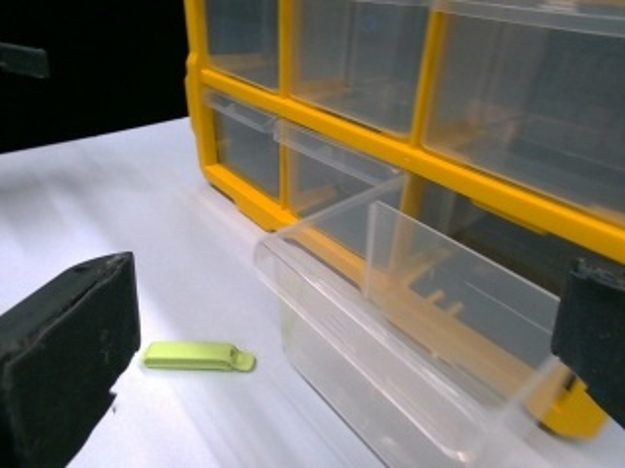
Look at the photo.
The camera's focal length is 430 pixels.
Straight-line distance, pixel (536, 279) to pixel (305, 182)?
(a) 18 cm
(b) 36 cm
a
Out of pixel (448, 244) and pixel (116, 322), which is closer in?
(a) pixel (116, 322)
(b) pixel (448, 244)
a
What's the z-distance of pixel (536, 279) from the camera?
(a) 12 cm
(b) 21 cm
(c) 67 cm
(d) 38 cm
b
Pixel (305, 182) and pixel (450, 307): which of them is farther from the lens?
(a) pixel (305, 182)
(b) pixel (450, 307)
a
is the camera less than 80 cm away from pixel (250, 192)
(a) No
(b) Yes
b
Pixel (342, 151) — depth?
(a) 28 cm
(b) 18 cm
a
